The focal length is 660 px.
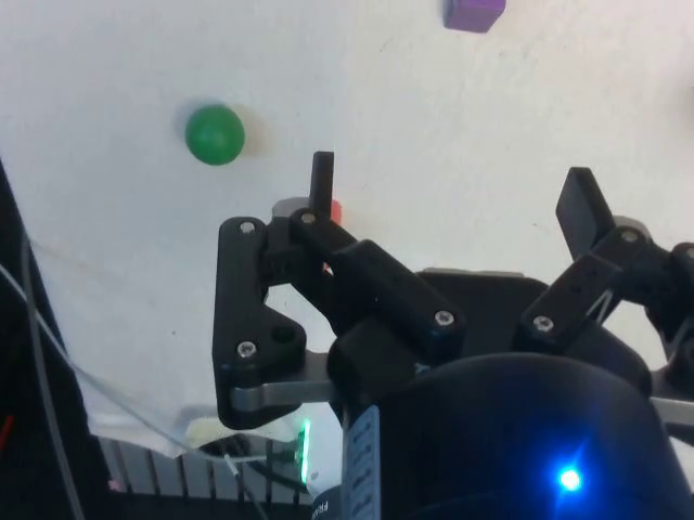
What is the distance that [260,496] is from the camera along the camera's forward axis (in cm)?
94.8

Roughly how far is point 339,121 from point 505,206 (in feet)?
0.531

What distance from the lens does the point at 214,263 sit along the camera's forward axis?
624 millimetres

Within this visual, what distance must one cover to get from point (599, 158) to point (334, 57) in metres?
0.223

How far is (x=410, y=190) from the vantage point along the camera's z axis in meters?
0.551

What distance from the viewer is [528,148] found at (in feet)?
1.703

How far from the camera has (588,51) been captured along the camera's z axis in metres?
0.461

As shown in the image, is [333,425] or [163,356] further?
[333,425]

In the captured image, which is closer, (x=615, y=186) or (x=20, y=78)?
(x=20, y=78)

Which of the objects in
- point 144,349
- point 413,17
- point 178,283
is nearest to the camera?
point 413,17

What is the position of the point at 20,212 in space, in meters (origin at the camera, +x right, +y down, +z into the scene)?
(-0.287, -0.051, 0.581)

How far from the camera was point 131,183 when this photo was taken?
55.5 centimetres

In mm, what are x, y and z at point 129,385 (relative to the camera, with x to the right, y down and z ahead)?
(-253, 131, 764)

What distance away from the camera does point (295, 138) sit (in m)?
0.518

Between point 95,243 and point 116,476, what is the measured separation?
45.5 centimetres

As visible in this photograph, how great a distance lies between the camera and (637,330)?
672 mm

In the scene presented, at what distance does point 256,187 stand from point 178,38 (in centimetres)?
13.6

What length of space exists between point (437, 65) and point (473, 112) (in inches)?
1.89

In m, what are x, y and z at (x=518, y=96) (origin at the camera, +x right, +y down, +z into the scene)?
(0.125, -0.128, 0.487)

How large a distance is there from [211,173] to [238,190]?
0.026m

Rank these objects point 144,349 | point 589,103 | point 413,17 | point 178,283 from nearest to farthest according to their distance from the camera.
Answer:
point 413,17 < point 589,103 < point 178,283 < point 144,349

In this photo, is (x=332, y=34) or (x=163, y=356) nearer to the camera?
(x=332, y=34)

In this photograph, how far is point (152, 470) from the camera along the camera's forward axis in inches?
35.87
